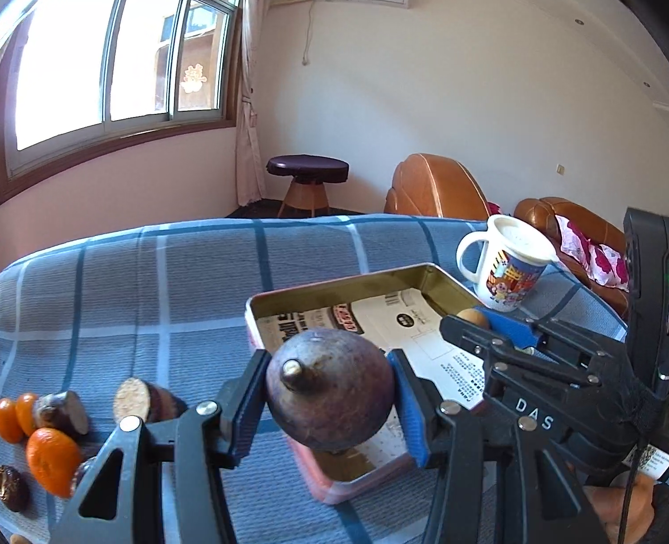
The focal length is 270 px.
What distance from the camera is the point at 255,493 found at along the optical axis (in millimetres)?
114

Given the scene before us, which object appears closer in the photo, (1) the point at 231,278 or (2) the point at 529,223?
(1) the point at 231,278

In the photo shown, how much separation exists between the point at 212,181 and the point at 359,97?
1382 millimetres

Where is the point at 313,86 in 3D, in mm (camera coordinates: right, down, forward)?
(-168, -1599, 1935)

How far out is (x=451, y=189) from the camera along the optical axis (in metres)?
1.109

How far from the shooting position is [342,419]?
0.082m

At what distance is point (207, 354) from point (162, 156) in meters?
1.522

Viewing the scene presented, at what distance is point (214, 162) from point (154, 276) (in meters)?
1.887

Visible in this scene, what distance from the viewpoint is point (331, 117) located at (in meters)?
2.076

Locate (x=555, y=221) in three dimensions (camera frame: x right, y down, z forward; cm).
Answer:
(192.2, -47.2, 176.0)

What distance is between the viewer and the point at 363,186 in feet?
7.771

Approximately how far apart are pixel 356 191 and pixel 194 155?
1428mm

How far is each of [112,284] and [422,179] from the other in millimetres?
1348

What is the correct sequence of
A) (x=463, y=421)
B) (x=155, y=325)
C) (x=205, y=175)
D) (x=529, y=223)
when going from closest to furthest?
(x=463, y=421) → (x=155, y=325) → (x=205, y=175) → (x=529, y=223)

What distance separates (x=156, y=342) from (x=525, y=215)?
103.21 inches

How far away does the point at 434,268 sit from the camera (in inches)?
11.07

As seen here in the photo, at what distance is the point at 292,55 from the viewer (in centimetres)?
178.8

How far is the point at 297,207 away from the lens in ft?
6.465

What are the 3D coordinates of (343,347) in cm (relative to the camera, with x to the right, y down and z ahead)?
(0.3, 2.7, 9.3)

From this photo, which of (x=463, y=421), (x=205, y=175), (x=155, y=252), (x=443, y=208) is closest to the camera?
(x=463, y=421)

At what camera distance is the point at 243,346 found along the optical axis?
0.215 metres

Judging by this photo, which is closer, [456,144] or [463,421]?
[463,421]

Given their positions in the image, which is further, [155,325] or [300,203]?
[300,203]
